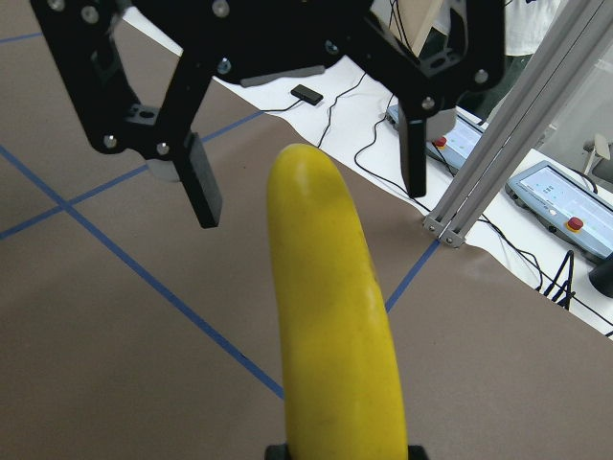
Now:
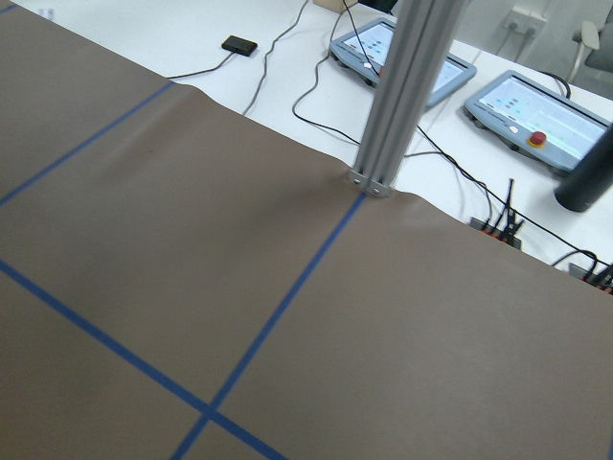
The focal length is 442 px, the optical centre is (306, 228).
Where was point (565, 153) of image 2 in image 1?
[598, 242]
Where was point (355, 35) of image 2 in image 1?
hidden
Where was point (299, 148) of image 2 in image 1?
[378, 189]
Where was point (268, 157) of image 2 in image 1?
[351, 192]
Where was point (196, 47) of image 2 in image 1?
[268, 88]
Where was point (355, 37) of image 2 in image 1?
hidden
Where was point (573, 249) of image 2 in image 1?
[608, 328]
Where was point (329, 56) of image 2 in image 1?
[386, 118]
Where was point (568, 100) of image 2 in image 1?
[597, 195]
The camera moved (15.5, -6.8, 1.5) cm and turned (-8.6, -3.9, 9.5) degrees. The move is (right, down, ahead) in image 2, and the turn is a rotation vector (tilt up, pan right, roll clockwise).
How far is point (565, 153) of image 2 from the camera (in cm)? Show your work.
Match in image 1: (598, 242)
Lens distortion: small
With the camera's turn undone = (598, 242) rotated by (8.6, 3.9, -9.5) degrees = (641, 120)
Disparity in x = 641 - 565 = 76 px
Pixels from centre = 641 - 306 = 335 px
Depth = (focal length * move right - pixels from centre * move ahead) / disparity = (442 * 15.5 - 335 * 1.5) / 76 = (6851 - 502.5) / 76 = 6348.5 / 76 = 83.5 cm
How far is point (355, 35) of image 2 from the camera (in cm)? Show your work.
Match in image 1: hidden, so can't triangulate
Depth by eye ~ 100.6 cm
